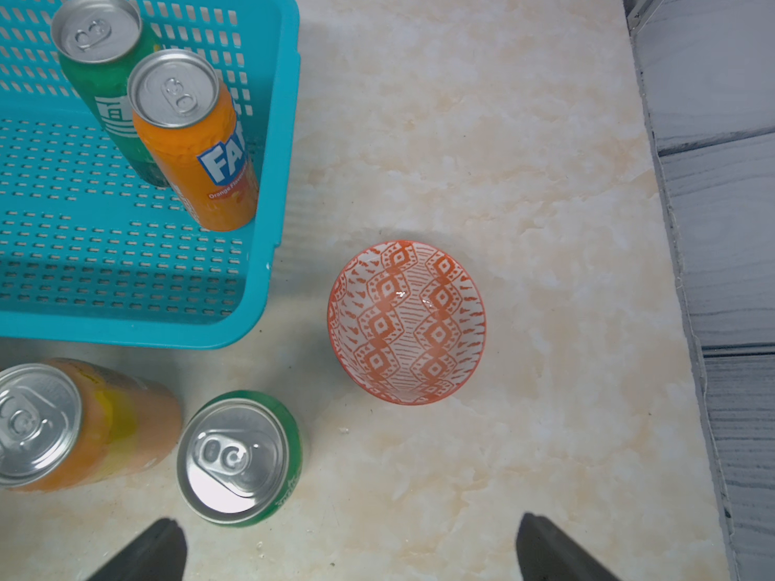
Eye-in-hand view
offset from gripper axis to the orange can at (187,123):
left: 10.0 cm, up: 9.4 cm
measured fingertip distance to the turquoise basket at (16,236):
37.8 cm
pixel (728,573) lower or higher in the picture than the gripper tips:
lower
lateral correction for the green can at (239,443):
left
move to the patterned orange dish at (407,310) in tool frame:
right: 4.4 cm, down: 3.7 cm, forward: 20.9 cm
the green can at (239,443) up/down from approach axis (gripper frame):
down: 3.9 cm
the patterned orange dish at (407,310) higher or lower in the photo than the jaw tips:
higher
